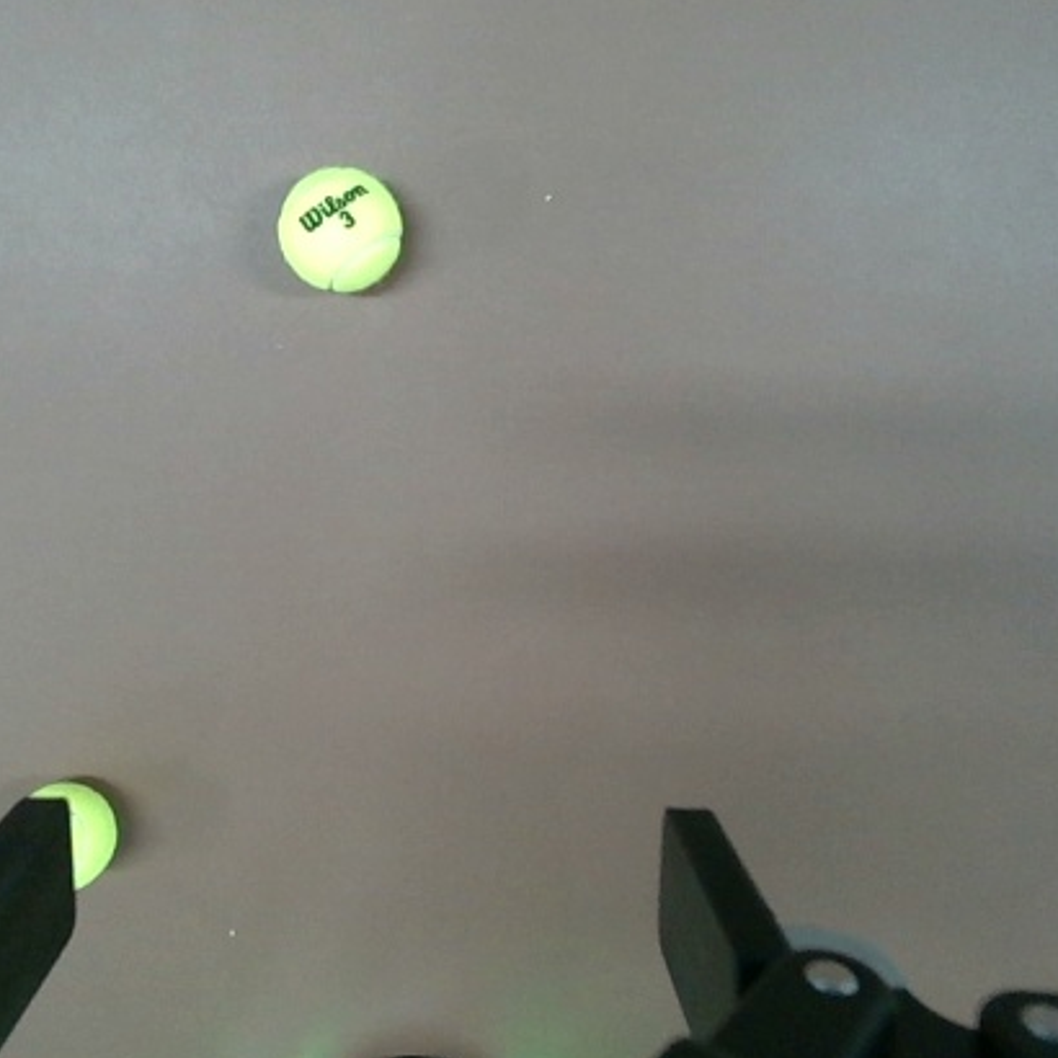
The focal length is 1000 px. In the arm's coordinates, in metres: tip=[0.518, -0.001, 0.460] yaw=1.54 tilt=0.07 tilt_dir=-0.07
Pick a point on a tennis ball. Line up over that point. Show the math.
Tennis ball: pixel (339, 215)
Where the gripper would land: (417, 466)
Error right in the picture ≈ -0.037 m
Error up in the picture ≈ 0.146 m
Picture right, in the arm's axes = (cos(yaw), sin(yaw)) = (cos(1.54), sin(1.54)) = (0.031, 1.000)
Picture up, in the arm's axes = (-sin(yaw), cos(yaw)) = (-1.000, 0.031)
Move = error right · picture right + error up · picture up = -0.037 · (0.031, 1.000) + 0.146 · (-1.000, 0.031) = (-0.147, -0.032) m
New position = tip + move = (0.518, -0.001) + (-0.147, -0.032) = (0.371, -0.033) m
Distance to move = √((-0.147)² + (-0.032)²) = 0.150 m
Lined up to begin with (within 0.02 m)? 0.150 ≥ 0.02, so no
